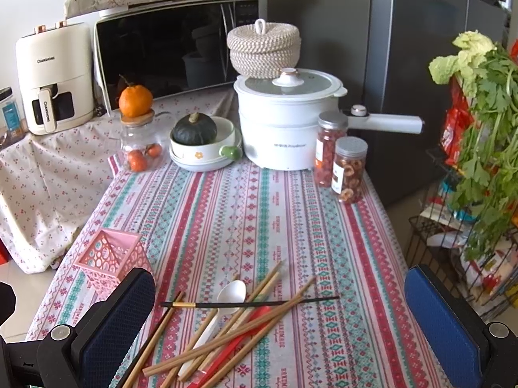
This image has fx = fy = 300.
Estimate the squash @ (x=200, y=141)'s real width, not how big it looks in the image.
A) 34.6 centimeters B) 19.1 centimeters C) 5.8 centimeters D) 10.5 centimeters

D

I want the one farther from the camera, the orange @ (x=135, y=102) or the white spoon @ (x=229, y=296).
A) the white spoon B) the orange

B

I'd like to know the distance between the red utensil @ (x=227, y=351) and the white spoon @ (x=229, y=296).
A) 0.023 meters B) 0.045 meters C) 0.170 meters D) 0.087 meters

D

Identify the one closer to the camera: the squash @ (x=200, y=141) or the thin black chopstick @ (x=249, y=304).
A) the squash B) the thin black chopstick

B

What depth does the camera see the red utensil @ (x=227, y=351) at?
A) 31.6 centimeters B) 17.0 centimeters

A

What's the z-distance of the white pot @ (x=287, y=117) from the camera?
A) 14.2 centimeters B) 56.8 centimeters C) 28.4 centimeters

B

